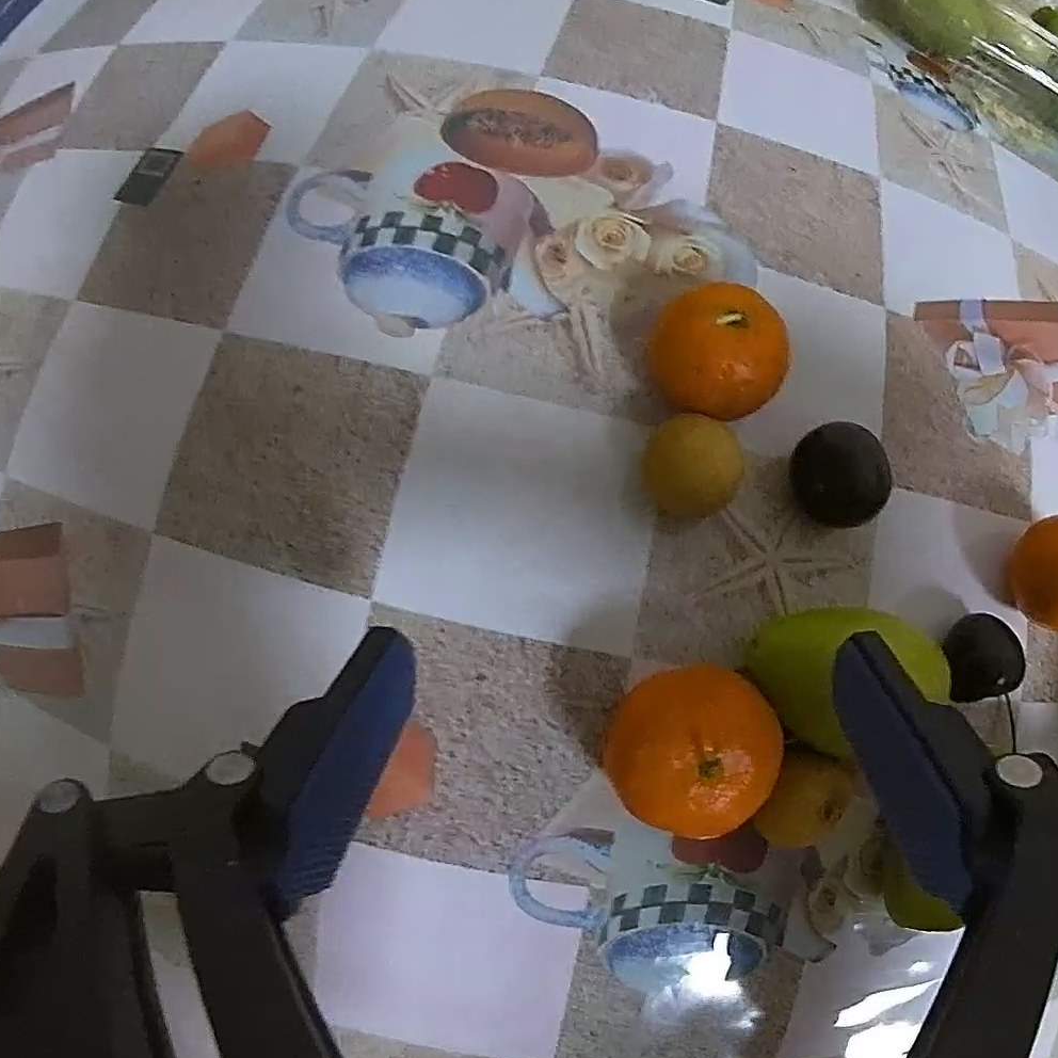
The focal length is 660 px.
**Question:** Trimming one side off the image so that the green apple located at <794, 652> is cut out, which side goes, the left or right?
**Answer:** Right.

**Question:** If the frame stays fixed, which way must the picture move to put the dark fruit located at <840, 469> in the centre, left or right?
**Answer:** Left.

